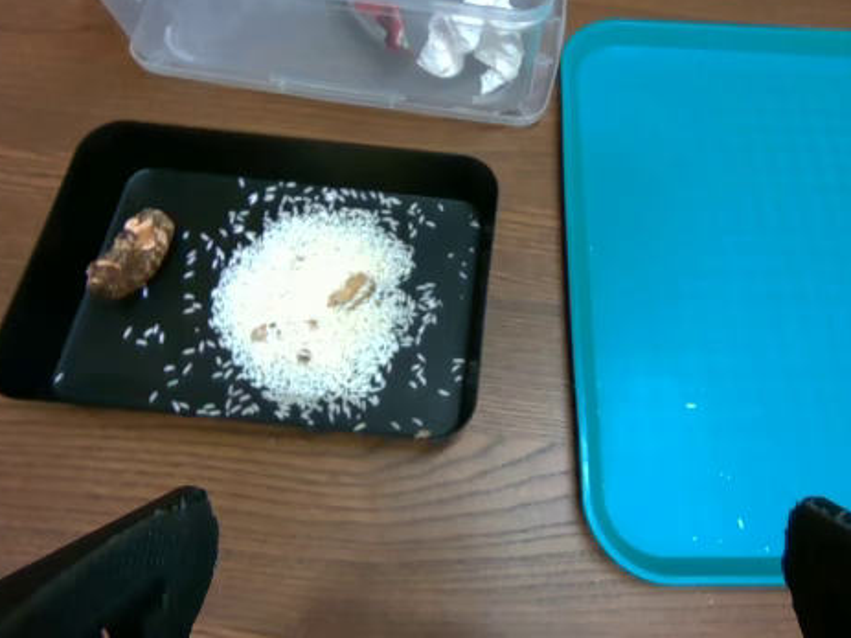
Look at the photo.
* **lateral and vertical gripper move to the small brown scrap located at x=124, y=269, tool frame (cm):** left: 22.9, down: 6.4
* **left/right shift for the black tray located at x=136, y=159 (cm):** left: 24.8
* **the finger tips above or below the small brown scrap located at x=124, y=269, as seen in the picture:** below
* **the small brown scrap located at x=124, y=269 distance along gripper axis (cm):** 26.0
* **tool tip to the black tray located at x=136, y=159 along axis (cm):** 33.3
